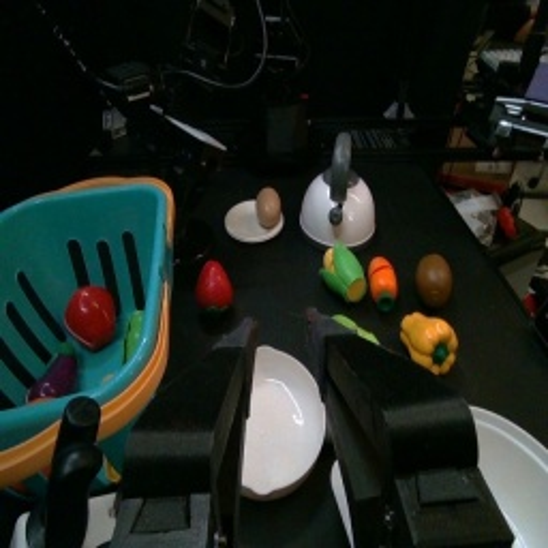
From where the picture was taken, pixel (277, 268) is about 0.50 m away.
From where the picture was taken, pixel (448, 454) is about 0.07 m away.
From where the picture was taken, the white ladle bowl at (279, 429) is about 0.33 m away.
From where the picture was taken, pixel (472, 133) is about 0.77 m away.
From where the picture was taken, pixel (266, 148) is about 0.68 m away.
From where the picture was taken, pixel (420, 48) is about 0.79 m away.
